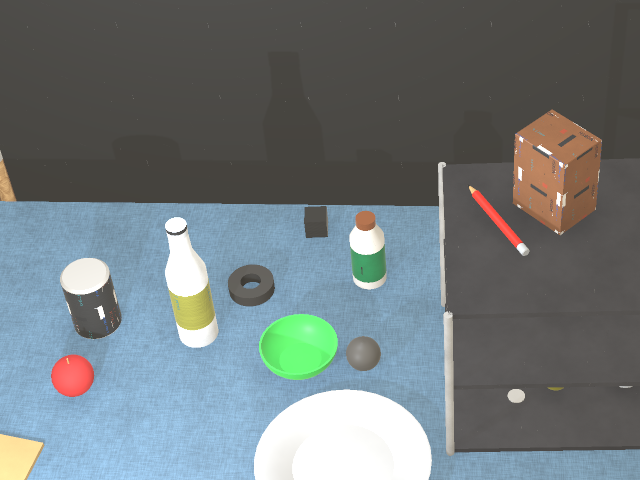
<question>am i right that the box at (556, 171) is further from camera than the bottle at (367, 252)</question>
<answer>no</answer>
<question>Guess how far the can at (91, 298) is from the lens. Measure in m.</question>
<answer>2.02</answer>
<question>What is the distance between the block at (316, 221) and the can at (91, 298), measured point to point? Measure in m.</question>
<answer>0.39</answer>
